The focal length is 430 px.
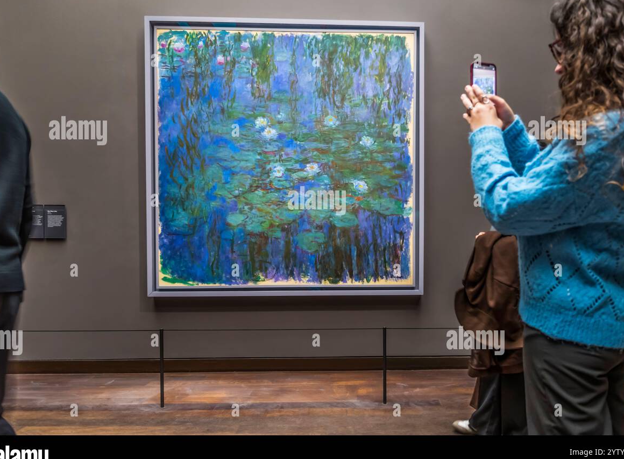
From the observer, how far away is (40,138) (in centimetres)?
389

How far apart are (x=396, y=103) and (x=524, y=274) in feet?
9.69

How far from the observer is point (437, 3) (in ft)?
13.0

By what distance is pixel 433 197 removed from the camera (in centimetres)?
403

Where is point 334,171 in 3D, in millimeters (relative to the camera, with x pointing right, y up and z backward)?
(207, 524, -3880)

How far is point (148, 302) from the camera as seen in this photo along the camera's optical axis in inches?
156

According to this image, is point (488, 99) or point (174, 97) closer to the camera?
point (488, 99)

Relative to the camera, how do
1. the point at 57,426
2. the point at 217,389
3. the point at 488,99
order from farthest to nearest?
the point at 217,389 → the point at 57,426 → the point at 488,99

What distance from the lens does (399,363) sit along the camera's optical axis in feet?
13.2

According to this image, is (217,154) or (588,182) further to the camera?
(217,154)

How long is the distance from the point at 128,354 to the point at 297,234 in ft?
6.24

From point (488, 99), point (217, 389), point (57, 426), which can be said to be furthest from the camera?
point (217, 389)

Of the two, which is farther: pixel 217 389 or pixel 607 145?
pixel 217 389

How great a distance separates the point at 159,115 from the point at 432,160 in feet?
8.22

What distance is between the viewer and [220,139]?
384 cm

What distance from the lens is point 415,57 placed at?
12.7 ft

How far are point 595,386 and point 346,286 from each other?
9.41ft

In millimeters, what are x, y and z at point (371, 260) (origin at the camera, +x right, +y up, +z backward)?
(543, -279, -3930)

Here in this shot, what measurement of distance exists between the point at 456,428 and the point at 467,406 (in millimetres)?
449

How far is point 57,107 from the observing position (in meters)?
3.89

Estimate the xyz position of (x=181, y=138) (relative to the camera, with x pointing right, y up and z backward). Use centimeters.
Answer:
(-116, 80, -382)

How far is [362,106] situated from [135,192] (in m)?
2.20

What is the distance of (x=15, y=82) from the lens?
3863mm
